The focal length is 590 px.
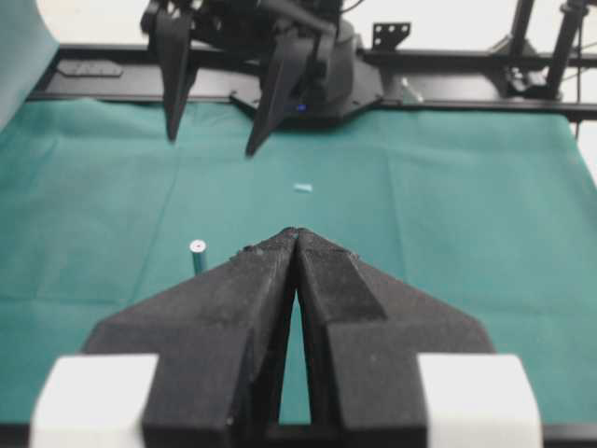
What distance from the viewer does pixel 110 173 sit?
64.5 centimetres

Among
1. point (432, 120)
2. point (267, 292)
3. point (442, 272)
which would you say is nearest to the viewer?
point (267, 292)

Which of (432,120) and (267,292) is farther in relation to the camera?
(432,120)

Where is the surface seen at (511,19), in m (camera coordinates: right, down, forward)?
(0.328, -0.294, 0.865)

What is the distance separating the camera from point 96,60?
34.23 inches

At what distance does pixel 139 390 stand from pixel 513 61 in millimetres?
940

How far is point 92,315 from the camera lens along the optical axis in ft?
1.57

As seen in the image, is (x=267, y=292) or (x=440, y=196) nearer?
(x=267, y=292)

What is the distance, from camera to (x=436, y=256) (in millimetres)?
551

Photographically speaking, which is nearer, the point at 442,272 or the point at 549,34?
the point at 442,272

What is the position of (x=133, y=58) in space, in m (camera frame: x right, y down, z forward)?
(-0.227, -0.239, 0.875)

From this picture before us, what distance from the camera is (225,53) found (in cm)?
47.4

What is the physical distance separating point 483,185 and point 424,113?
0.542ft

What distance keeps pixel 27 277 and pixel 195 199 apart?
179 mm

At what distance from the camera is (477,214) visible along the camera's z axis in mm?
604

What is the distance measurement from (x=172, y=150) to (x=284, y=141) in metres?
0.13

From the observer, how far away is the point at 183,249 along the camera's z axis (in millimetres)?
550

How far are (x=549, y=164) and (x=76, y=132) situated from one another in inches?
21.81

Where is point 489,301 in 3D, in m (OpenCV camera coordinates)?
(0.173, 0.070, 0.509)

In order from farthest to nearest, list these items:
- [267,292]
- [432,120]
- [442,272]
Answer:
[432,120] > [442,272] > [267,292]

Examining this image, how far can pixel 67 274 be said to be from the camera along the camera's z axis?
0.52m

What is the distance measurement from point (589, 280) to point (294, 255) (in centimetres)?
49.8

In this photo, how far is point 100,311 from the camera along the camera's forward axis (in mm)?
484
